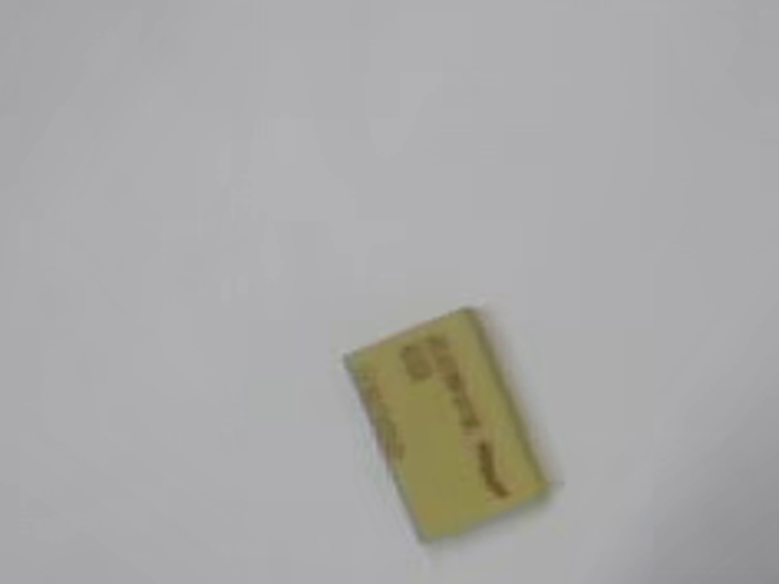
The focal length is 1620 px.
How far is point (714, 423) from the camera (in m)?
0.246
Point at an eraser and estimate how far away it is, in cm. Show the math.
Pixel: (443, 423)
Edge pixels: (409, 327), (490, 522)
Apparent span = √((490 − 409)² + (522 − 327)²) = 211 px
Physical span ≈ 3.1 cm
Depth = focal length × physical span / apparent span = 1620 × 3.1 / 211 = 23.8 cm
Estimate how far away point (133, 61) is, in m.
0.249
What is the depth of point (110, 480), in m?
0.258
